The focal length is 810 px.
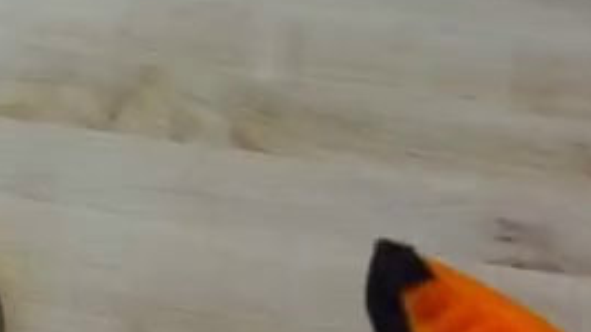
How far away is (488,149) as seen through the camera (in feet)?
1.502

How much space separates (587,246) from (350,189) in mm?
122

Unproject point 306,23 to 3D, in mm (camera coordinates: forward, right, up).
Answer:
(481, 5, 82)

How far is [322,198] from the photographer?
43.2 cm

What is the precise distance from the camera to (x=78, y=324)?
0.383m

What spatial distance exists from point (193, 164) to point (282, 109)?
0.059 metres

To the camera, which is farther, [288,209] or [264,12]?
[264,12]

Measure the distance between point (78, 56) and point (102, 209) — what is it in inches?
3.80

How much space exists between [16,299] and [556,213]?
28.1 cm

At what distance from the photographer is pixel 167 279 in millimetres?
400

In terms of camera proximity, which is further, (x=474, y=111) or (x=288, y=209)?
(x=474, y=111)

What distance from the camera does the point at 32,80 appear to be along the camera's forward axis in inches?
17.36

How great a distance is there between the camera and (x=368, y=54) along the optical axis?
18.76 inches

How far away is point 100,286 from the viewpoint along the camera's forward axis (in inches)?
15.47

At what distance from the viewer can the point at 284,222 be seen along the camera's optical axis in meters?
0.422

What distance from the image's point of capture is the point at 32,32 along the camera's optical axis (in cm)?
45.5

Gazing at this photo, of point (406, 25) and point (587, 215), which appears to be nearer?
point (587, 215)

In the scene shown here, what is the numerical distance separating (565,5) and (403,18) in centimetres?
9.5

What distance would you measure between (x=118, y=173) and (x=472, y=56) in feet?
0.691

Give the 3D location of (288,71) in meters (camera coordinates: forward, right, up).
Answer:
(0.465, -0.005, 0.052)

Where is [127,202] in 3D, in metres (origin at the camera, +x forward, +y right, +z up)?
(0.416, -0.088, -0.019)
